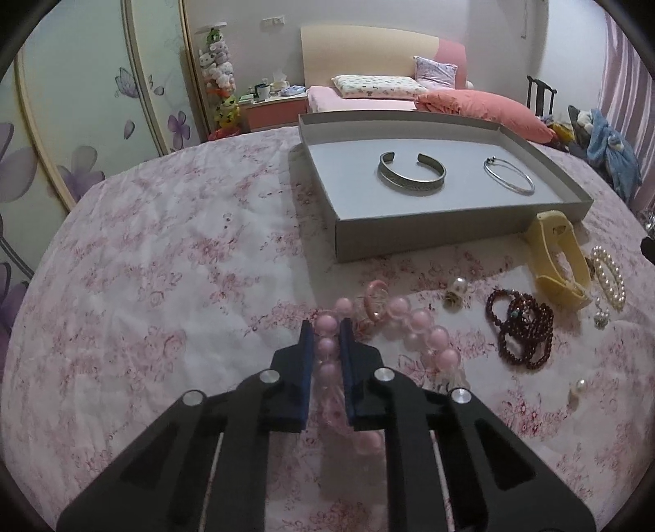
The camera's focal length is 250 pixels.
<question>Please report the distance between the lens and pixel column 190, row 165.
[A] 5.5 in
[B] 20.5 in
[C] 10.6 in
[D] 39.3 in</question>
<answer>C</answer>
<question>From this vantage point, how far off is the grey tray at column 409, row 237?
[A] 8.7 in
[B] 5.9 in</question>
<answer>B</answer>
<question>farther from camera: pixel column 443, row 76 or pixel column 122, row 353?
[A] pixel column 122, row 353
[B] pixel column 443, row 76</question>
<answer>B</answer>
